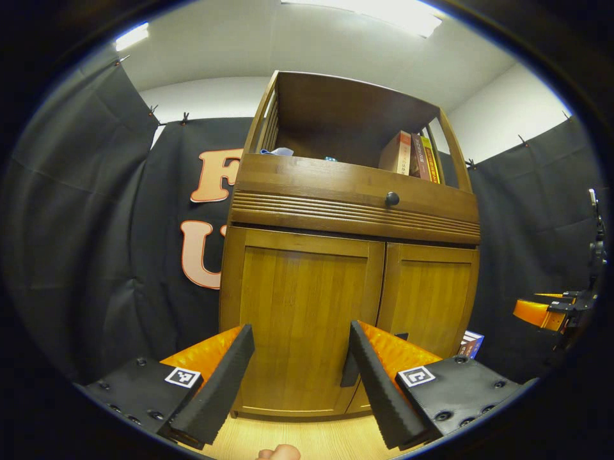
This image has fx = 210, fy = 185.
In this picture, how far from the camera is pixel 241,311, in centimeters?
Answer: Approximately 30.4cm.
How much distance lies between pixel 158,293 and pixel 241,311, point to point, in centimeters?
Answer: Approximately 73.4cm.
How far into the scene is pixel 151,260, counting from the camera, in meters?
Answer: The depth is 0.720m.
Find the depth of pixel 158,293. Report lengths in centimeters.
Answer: Looks like 72.4cm.
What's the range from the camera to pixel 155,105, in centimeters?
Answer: Roughly 83.2cm from the viewpoint.
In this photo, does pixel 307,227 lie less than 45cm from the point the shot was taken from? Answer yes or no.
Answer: yes
